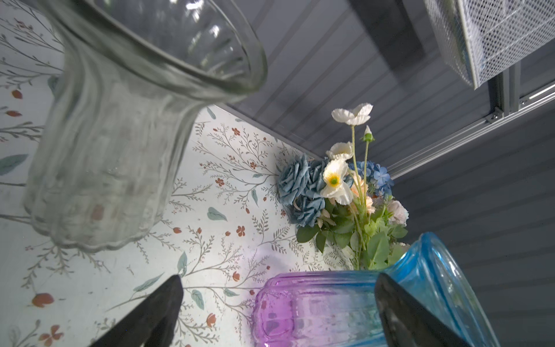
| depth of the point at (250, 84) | 0.091 metres |
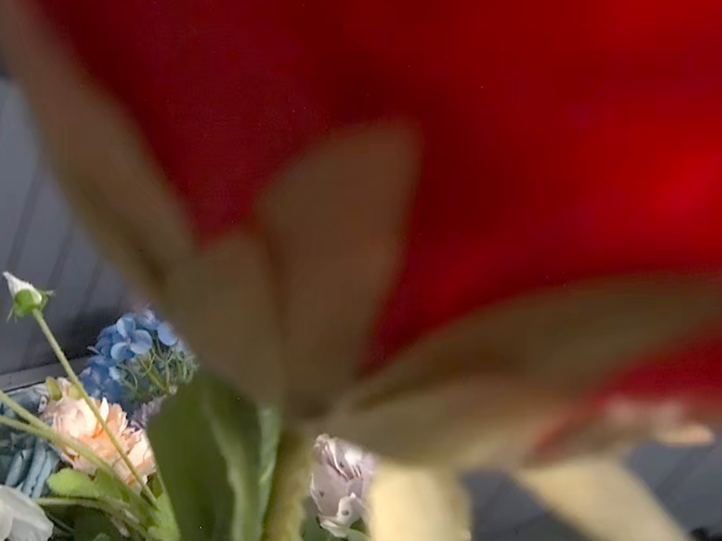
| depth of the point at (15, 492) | 0.247 metres |
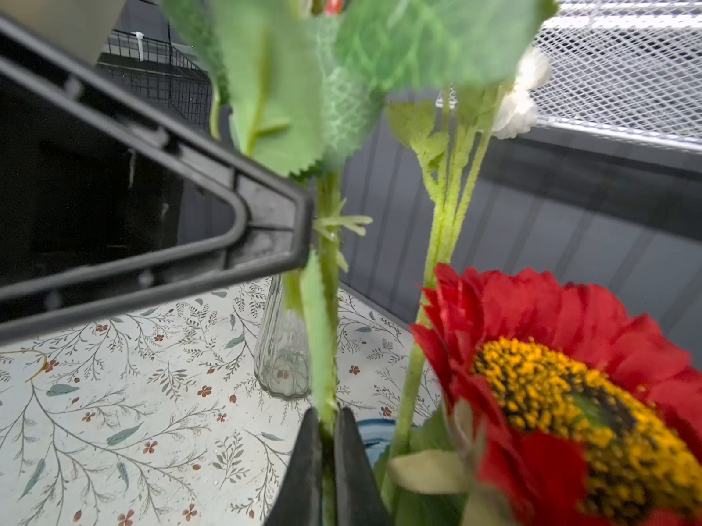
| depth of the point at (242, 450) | 0.328 metres |
